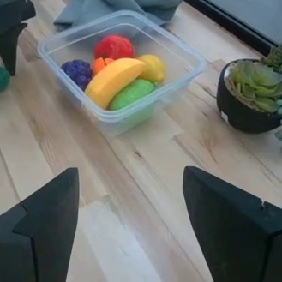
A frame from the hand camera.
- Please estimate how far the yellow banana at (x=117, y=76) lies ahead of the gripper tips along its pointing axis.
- 23.7cm.
